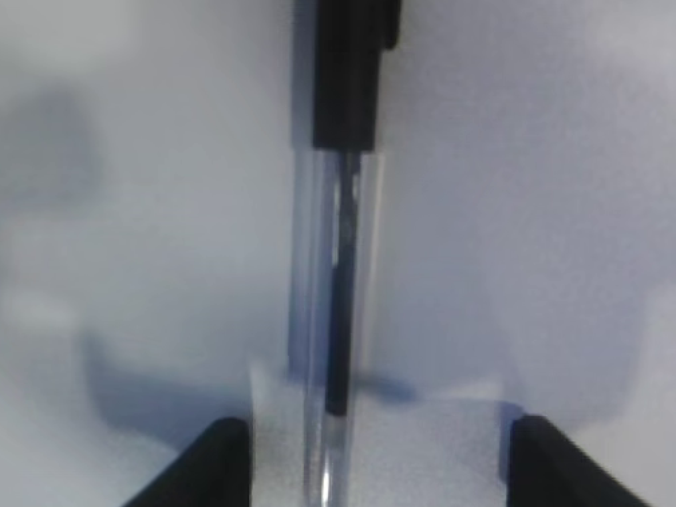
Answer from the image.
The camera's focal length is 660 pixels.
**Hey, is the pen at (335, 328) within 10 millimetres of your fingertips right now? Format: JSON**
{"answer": false}

